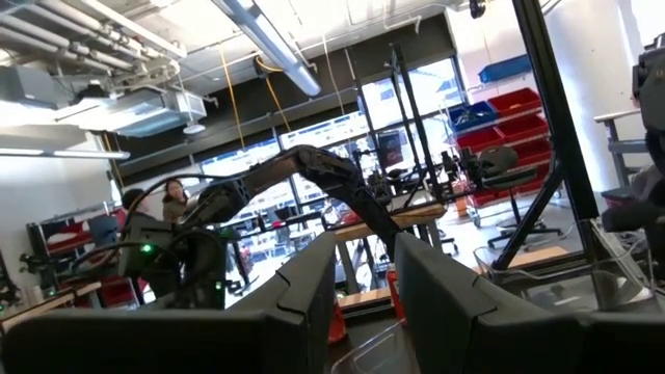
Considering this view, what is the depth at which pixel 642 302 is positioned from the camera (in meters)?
0.538

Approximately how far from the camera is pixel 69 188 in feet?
15.077

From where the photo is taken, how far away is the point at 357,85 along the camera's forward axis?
15.724ft

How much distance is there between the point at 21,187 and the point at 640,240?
18.464 feet

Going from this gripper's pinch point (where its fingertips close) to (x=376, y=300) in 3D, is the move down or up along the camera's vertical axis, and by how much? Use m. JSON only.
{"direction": "down", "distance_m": 0.252}

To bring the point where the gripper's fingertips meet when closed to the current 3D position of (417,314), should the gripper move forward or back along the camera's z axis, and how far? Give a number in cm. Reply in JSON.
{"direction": "back", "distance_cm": 2.5}

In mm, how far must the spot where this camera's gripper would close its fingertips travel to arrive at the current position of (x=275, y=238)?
4801

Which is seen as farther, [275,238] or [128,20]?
[275,238]

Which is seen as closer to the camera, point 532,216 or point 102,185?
point 532,216

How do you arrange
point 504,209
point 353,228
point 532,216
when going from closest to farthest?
1. point 532,216
2. point 353,228
3. point 504,209

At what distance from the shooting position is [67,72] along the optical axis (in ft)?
11.541

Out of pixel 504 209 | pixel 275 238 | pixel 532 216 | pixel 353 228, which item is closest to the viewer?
pixel 532 216

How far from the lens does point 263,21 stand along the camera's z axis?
2.686 meters

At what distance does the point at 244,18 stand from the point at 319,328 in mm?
2884

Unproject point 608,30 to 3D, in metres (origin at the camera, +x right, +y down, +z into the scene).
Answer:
(2.741, -1.613, 3.355)

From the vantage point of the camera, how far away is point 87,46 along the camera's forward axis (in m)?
3.358

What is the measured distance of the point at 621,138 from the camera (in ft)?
10.236

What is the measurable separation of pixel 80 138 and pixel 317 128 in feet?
10.788

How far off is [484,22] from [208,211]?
474.5cm

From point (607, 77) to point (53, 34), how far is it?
5.384m

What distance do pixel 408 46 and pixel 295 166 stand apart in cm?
467.6

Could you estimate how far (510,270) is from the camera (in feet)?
2.449

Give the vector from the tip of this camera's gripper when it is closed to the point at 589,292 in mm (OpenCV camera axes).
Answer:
(448, 164, 492)

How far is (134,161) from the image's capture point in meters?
5.363

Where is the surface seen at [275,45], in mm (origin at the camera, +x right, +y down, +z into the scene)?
(-541, -1311, 3020)

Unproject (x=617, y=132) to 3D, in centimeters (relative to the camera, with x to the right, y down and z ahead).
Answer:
(265.1, -55.0, 313.4)

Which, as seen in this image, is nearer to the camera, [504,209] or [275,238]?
[504,209]
